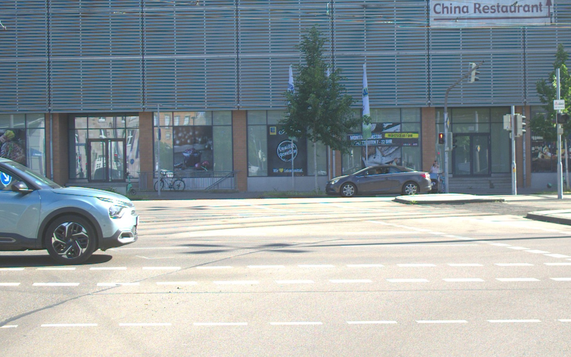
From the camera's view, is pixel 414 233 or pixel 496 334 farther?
pixel 414 233

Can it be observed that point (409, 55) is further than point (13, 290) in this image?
Yes

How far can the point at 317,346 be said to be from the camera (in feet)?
30.3

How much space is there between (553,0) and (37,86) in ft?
96.7

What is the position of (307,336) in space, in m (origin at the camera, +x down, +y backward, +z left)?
(1.37, -9.72, -0.19)

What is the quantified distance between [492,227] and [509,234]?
1862 millimetres

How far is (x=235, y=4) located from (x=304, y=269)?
1936 inches

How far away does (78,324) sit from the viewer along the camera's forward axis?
10.2 meters

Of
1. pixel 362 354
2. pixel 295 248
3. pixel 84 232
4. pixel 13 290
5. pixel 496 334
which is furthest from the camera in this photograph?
pixel 295 248

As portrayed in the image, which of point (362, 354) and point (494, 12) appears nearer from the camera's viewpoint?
point (362, 354)

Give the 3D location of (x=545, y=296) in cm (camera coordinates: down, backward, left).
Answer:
(129, -1221, -287)

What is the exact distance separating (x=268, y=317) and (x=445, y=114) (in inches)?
2089

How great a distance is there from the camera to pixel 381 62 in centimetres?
6225

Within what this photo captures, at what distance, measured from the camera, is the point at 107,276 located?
13982 mm

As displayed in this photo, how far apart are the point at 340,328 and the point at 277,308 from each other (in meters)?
1.16

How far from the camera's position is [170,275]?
46.8 ft

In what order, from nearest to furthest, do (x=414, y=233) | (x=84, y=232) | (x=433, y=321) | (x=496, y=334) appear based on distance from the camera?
(x=496, y=334)
(x=433, y=321)
(x=84, y=232)
(x=414, y=233)

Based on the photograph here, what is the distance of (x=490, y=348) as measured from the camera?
30.1 feet

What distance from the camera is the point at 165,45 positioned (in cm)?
6270

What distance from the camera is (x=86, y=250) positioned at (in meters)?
15.6

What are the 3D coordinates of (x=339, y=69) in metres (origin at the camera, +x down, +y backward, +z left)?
(-6.10, -62.46, -3.06)

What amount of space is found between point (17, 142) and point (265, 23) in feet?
51.7

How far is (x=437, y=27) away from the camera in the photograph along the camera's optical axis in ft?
204
